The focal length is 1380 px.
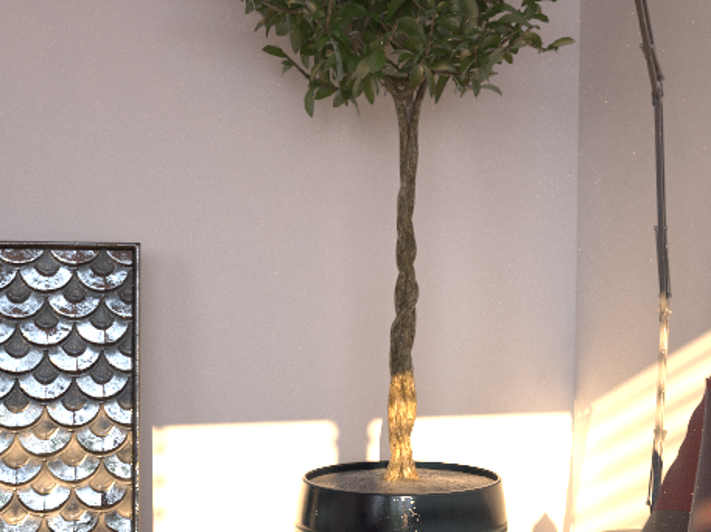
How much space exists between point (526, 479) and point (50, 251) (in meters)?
1.25

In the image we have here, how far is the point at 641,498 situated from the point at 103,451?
115 cm

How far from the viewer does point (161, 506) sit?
10.1ft

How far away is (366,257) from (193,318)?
416 mm

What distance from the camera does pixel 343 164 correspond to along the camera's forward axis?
3173 millimetres

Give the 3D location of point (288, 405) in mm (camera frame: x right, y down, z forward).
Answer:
(-148, 313, 3151)

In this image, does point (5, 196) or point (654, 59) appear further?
point (5, 196)

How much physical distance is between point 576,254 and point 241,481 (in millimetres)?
963

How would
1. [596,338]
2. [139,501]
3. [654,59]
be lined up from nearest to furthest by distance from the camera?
[654,59]
[139,501]
[596,338]

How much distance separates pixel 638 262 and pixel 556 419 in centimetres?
51

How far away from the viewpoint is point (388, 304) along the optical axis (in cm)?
321

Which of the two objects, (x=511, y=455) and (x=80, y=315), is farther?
(x=511, y=455)

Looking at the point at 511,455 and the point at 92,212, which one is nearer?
the point at 92,212

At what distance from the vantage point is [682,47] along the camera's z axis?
285 centimetres

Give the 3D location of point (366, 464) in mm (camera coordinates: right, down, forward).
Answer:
(26, 432, 3033)

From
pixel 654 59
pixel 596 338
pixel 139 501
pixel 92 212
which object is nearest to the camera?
pixel 654 59

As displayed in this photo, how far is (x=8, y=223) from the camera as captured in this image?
2.97 metres

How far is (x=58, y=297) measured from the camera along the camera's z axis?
2834 millimetres

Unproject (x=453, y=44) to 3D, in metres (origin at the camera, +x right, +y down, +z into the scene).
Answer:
(0.19, -0.44, 2.69)

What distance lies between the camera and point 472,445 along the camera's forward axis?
10.8ft

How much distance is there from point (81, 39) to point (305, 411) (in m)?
0.96

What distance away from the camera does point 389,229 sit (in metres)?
3.21

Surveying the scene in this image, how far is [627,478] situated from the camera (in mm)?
3075
